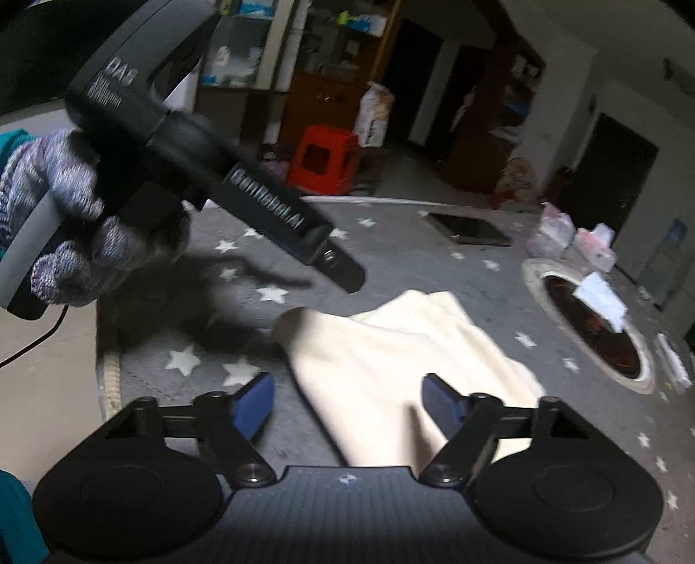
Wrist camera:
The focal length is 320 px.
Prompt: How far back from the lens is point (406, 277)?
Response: That's 0.319 metres.

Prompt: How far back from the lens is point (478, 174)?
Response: That's 3.504 metres.

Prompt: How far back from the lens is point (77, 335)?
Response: That's 0.834 metres.

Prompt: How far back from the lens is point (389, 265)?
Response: That's 0.327 metres.

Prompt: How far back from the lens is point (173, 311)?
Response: That's 0.201 metres.

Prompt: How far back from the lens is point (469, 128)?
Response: That's 3.223 metres.

